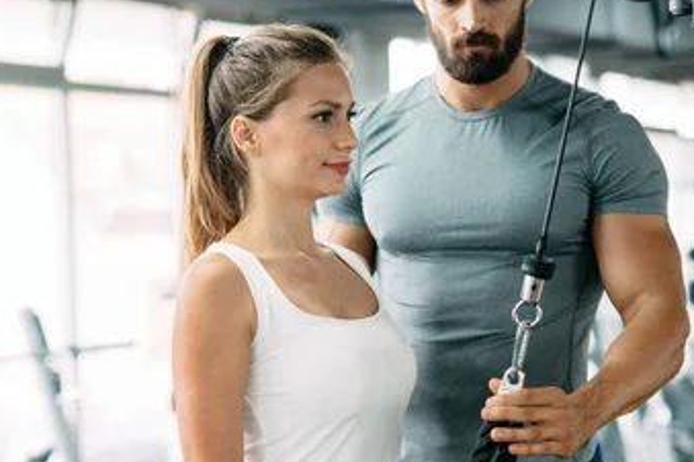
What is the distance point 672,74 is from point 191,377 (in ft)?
33.3

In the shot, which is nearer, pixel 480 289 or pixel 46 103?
pixel 480 289

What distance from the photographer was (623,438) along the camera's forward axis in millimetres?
6663

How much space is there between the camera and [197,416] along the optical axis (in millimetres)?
1243

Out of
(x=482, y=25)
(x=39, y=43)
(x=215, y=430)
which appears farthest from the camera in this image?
(x=39, y=43)

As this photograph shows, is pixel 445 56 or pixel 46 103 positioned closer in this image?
pixel 445 56

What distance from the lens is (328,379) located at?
51.7 inches

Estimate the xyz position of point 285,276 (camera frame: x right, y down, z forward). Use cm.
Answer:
(-6, 5, 136)

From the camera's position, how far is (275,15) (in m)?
7.22

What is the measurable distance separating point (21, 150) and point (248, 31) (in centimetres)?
499

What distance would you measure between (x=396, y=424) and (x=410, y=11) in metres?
5.74

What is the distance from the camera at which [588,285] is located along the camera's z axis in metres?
1.66

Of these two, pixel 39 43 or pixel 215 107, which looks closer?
pixel 215 107

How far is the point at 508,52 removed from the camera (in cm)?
160

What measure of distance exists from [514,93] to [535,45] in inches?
288

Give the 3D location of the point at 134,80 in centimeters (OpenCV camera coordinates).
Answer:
(-106, -75, 672)

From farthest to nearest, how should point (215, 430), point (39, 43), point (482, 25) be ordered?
point (39, 43) > point (482, 25) > point (215, 430)

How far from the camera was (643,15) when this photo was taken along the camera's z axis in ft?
29.8

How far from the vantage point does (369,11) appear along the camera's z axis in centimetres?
698

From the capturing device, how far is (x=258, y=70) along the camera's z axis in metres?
1.39

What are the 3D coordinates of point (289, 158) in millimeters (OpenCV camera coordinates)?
(-59, -74, 1381)

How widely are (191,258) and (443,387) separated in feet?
1.27

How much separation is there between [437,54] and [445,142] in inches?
4.4
